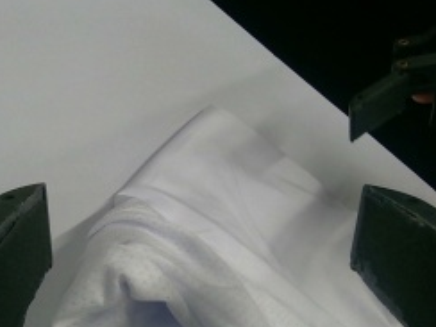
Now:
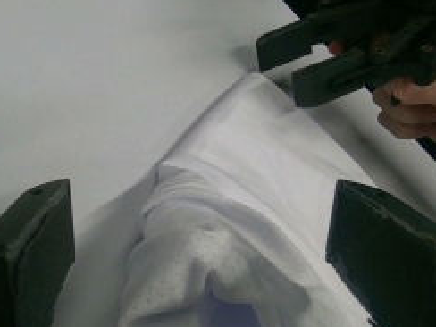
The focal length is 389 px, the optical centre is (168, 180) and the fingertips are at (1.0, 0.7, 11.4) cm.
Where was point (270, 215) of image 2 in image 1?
[215, 231]
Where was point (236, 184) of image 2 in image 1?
[185, 207]
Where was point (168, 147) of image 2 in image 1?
[126, 179]
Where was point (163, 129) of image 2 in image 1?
[121, 164]
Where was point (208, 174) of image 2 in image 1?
[156, 199]
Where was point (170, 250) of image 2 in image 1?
[92, 262]
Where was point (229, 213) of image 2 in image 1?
[159, 230]
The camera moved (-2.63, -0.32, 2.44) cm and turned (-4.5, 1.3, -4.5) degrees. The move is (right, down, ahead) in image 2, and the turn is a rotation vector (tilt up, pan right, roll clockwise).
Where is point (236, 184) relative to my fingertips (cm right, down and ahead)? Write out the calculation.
In image 1: (185, 207)
Lens distortion: small
Corrected for the turn = (185, 207) rotated by (4.5, -1.3, 4.5) degrees = (175, 177)
Disparity in x = 175 - 236 = -61 px
Pixels from centre = 175 - 168 = 7 px
Depth = (focal length · move right - pixels from centre · move ahead) / disparity = (389 · (-2.63) - 7 · 2.44) / (-61) = (-1023.07 - 17.08) / (-61) = -1040.15 / (-61) = 17.1 cm
Right of the camera = (x - centre x) · depth / focal length = (236 - 168) · 17.1 / 389 = 3.0 cm
Down from the camera = (y - centre y) · depth / focal length = (184 - 180) · 17.1 / 389 = 0.2 cm
From the fingertips = (right, down, depth) - fingertips = (3.0, 0.2, 17.1) - (1.0, 0.7, 11.4) = (2.0, -0.5, 5.7) cm
Is that point where the fingertips would close? no
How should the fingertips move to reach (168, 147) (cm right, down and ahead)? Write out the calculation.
In image 1: (126, 179)
Lens distortion: small
Corrected for the turn = (126, 179) rotated by (4.5, -1.3, 4.5) degrees = (118, 145)
Disparity in x = 118 - 168 = -50 px
Pixels from centre = 118 - 168 = -50 px
Depth = (focal length · move right - pixels from centre · move ahead) / disparity = (389 · (-2.63) - (-50) · 2.44) / (-50) = (-1023.07 - (-122)) / (-50) = -901.07 / (-50) = 18.0 cm
Right of the camera = (x - centre x) · depth / focal length = (168 - 168) · 18.0 / 389 = 0.0 cm
Down from the camera = (y - centre y) · depth / focal length = (147 - 180) · 18.0 / 389 = -1.5 cm
From the fingertips = (right, down, depth) - fingertips = (0.0, -1.5, 18.0) - (1.0, 0.7, 11.4) = (-1.0, -2.2, 6.6) cm
Is that point where the fingertips would close? no
